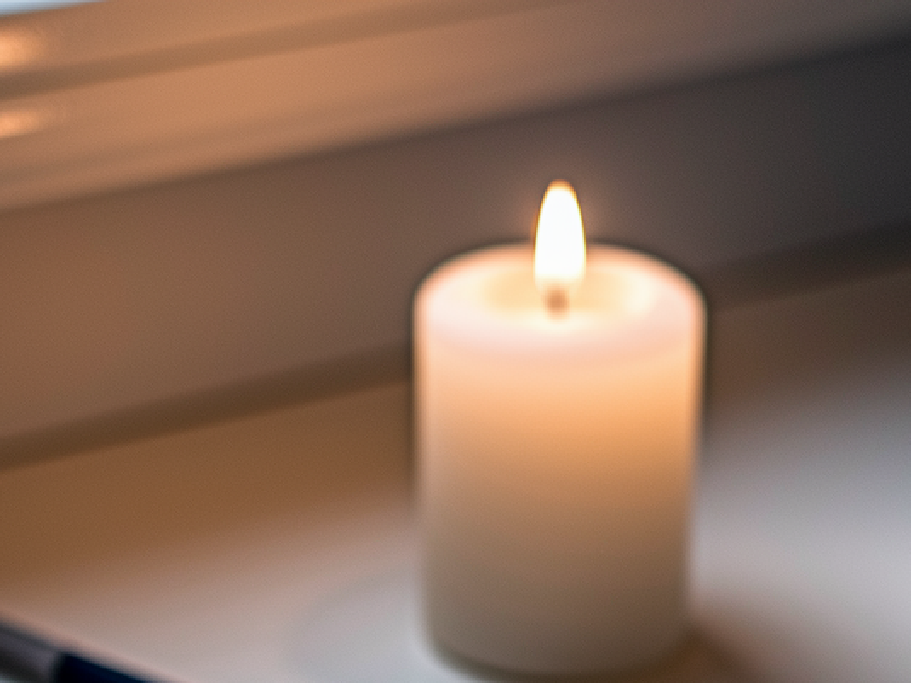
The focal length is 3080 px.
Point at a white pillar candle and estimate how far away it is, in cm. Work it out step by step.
Location: (554, 452)
Opposite edges: (554, 186), (554, 675)
Apparent size = 675 − 186 = 489 px
Physical size ≈ 11.5 cm
Distance from the camera = focal length × physical size / apparent size = 3080 × 11.5 / 489 = 72.4 cm
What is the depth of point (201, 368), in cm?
87.0
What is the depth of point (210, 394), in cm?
87.7
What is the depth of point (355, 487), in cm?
83.6
